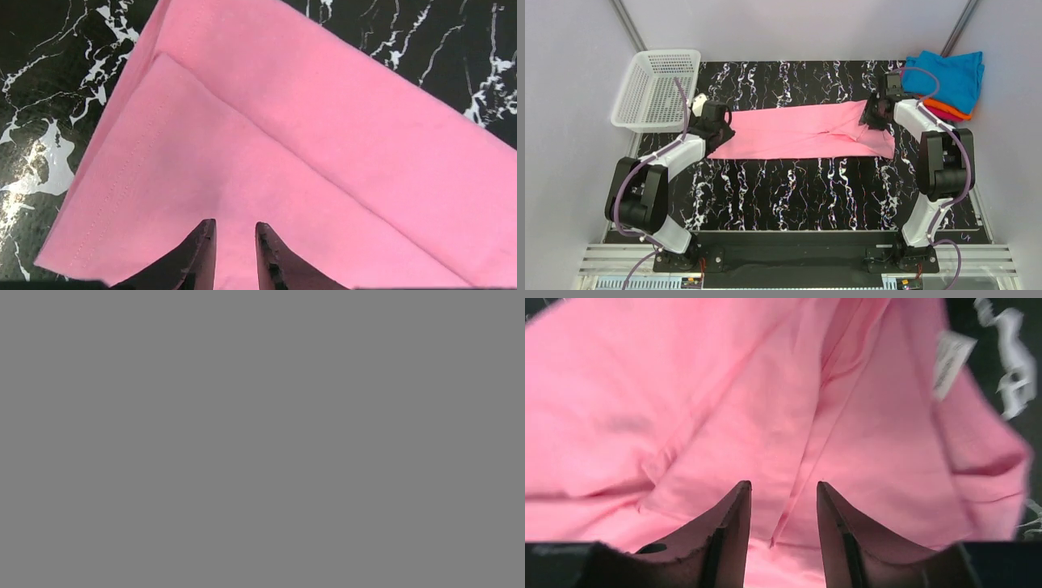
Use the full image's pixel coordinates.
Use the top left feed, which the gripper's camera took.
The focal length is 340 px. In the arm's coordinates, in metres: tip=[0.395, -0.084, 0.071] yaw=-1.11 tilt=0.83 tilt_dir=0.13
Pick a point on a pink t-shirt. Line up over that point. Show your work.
Pink t-shirt: at (308, 133)
Going straight down, the gripper lands at: (205, 212)
Offset right in the picture ≈ 0.066 m
Offset up in the picture ≈ 0.048 m
Picture right, in the arm's axes = (cos(yaw), sin(yaw)) = (cos(-1.11), sin(-1.11)) = (0.445, -0.896)
Picture up, in the arm's axes = (-sin(yaw), cos(yaw)) = (0.896, 0.445)
Move = offset right * picture right + offset up * picture up = 0.066 * (0.445, -0.896) + 0.048 * (0.896, 0.445) = (0.072, -0.038) m
Target = tip + move = (0.395, -0.084) + (0.072, -0.038) = (0.467, -0.122) m
Length of the move = sqrt(0.072^2 + (-0.038)^2) = 0.081 m
Lined up before the move (within 0.02 m)? 0.081 >= 0.02, so no
